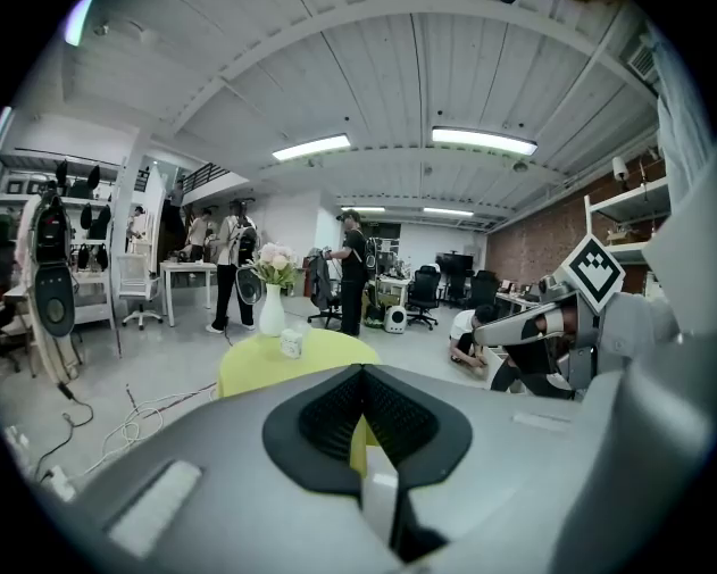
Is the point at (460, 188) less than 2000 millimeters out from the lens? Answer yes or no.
no
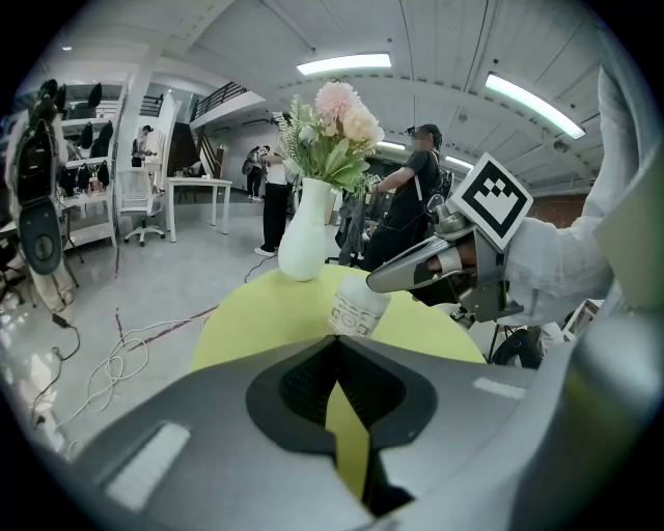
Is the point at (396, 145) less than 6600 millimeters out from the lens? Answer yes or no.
yes
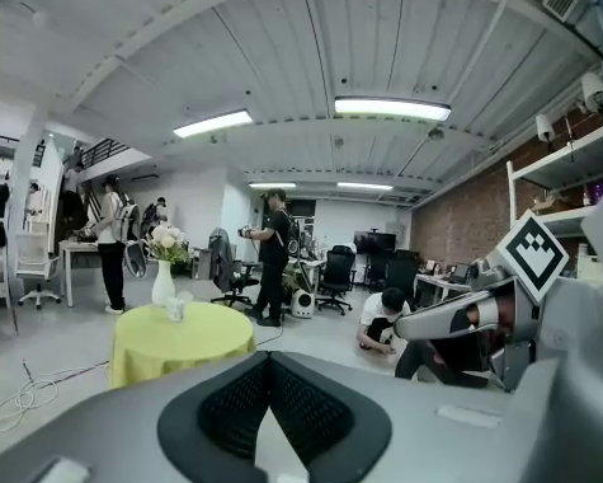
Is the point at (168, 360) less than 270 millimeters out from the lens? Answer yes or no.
no
